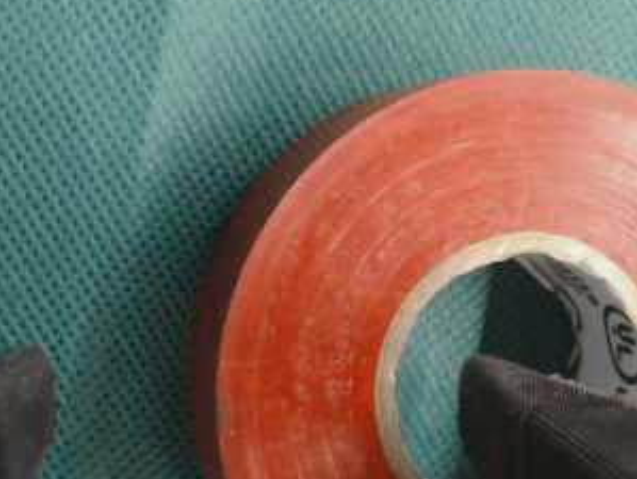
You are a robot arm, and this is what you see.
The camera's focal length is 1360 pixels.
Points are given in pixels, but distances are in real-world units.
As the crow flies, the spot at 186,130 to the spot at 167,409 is 0.03 metres.
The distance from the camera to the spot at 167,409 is 0.17 metres.
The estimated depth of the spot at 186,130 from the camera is 0.16 metres.
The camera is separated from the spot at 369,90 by 0.17 metres.
